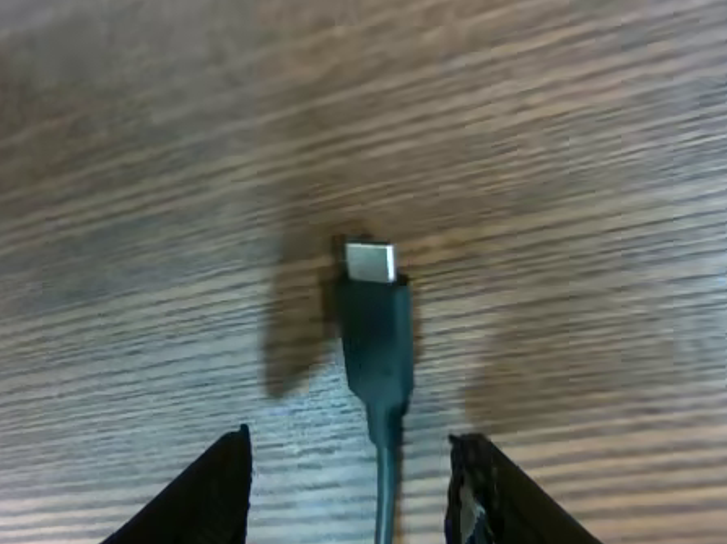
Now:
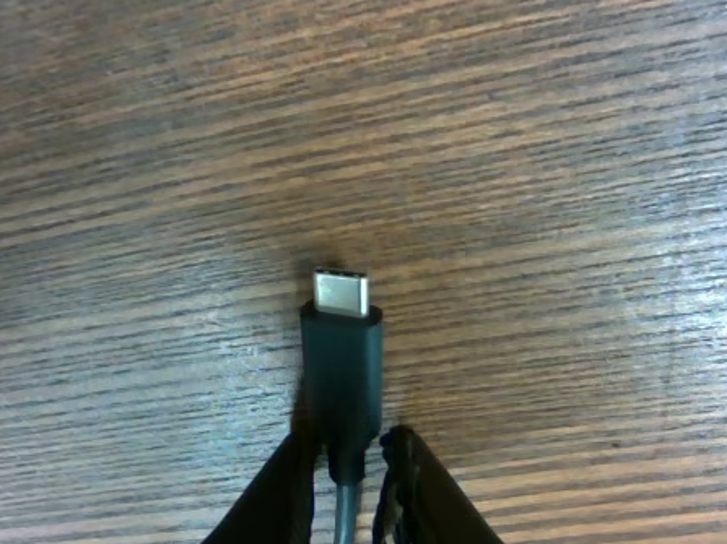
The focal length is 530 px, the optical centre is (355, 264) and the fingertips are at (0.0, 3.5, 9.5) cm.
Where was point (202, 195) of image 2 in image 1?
[254, 178]
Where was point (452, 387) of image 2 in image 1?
[486, 353]
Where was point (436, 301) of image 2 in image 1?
[465, 269]
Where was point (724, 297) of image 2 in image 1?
out of view
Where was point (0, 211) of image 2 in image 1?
[89, 200]
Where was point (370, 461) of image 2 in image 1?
[409, 428]
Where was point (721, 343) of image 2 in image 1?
out of view
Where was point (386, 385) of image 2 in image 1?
[420, 351]
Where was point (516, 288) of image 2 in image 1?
[540, 254]
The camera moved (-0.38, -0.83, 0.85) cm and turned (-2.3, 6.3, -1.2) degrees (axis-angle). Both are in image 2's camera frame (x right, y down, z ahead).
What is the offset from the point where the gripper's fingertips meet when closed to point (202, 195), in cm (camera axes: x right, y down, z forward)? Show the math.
In image 1: (254, 178)
Lens distortion: small
With the camera's turn undone = (254, 178) rotated by (2.3, -6.3, 1.2) degrees = (193, 150)
Disparity in y = 150 − 195 = -45 px
Pixels from centre = 150 − 264 = -114 px
Depth = (focal length × move down − pixels from centre × move ahead) ÷ disparity = (530 × (-0.83) − (-114) × 0.85) ÷ (-45) = (-439.9 − (-96.9)) ÷ (-45) = -343 ÷ (-45) = 7.6 cm
Right of the camera = (x − centre x) × depth ÷ focal length = (202 − 355) × 7.6 ÷ 530 = -2.2 cm
Down from the camera = (y − centre y) × depth ÷ focal length = (195 − 264) × 7.6 ÷ 530 = -1.0 cm
From the fingertips = (right, down, depth) − fingertips = (-2.2, -1.0, 7.6) − (0.0, 3.5, 9.5) = (-2.2, -4.5, -1.9) cm
Is that point where the fingertips would close? no
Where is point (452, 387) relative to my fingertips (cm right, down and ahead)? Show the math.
In image 1: (486, 353)
Lens distortion: small
With the camera's turn undone = (486, 353) rotated by (2.3, -6.3, 1.2) degrees = (423, 332)
Disparity in y = 332 − 387 = -55 px
Pixels from centre = 332 − 264 = 68 px
Depth = (focal length × move down − pixels from centre × move ahead) ÷ disparity = (530 × (-0.83) − 68 × 0.85) ÷ (-55) = (-439.9 − 57.8) ÷ (-55) = -497.7 ÷ (-55) = 9.0 cm
Right of the camera = (x − centre x) × depth ÷ focal length = (452 − 355) × 9.0 ÷ 530 = 1.6 cm
Down from the camera = (y − centre y) × depth ÷ focal length = (387 − 264) × 9.0 ÷ 530 = 2.1 cm
From the fingertips = (right, down, depth) − fingertips = (1.6, 2.1, 9.0) − (0.0, 3.5, 9.5) = (1.6, -1.4, -0.5) cm
Is that point where the fingertips would close? maybe
